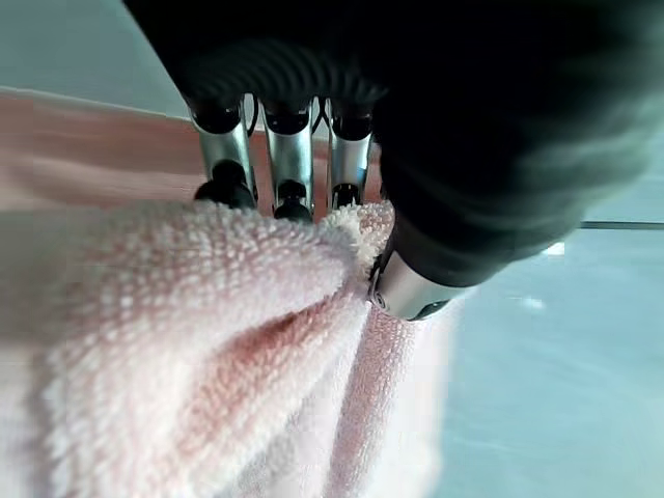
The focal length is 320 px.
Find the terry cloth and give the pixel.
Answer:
[188,343]

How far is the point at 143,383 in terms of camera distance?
0.089 metres

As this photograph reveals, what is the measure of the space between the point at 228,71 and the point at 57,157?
0.795 ft

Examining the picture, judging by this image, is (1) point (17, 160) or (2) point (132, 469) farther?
(1) point (17, 160)

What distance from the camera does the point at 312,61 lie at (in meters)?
0.062

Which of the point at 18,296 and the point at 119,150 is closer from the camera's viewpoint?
the point at 18,296

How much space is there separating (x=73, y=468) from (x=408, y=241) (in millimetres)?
101

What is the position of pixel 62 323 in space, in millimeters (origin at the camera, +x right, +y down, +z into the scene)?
(-69, 14, 82)

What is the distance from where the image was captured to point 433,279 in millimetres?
86

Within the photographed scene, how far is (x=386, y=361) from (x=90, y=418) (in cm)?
10.2

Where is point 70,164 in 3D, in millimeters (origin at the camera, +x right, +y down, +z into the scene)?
(-191, -73, 231)

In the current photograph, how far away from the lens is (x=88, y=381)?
82mm

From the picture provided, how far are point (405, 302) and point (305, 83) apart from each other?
0.063 metres

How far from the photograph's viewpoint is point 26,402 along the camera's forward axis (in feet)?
0.255

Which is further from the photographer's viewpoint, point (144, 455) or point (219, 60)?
point (144, 455)

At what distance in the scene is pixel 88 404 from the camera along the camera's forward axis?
8.2 centimetres

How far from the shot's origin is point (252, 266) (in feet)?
0.312

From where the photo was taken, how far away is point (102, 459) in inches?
3.29
